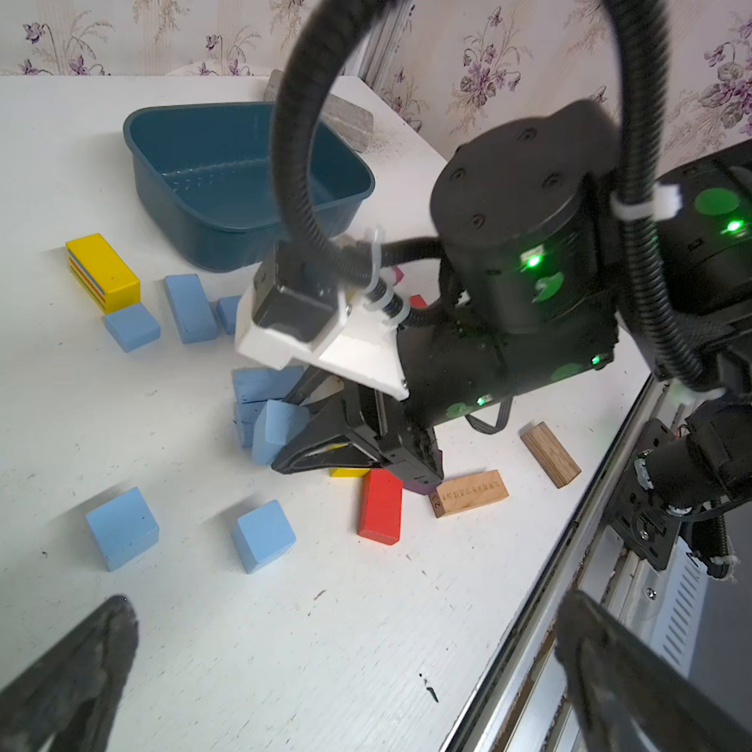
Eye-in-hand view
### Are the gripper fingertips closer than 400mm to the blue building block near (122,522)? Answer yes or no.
yes

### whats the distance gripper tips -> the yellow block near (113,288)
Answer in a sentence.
From the fingertips, the distance to the yellow block near (113,288) comes to 0.318m.

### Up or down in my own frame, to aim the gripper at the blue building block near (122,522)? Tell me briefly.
Go down.

